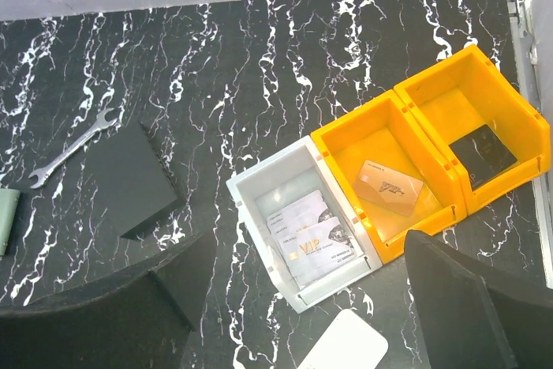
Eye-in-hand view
Input: To describe the white bin seen at 293,173 compared to the tan card seen at 386,187 in real life, which word is accurate, smaller or bigger?
(A) smaller
(B) bigger
Output: B
Input: Would you advise leaving a smaller empty area for the orange bin seen at 460,96 than for the tan card seen at 386,187 on a desk?
(A) no
(B) yes
Output: A
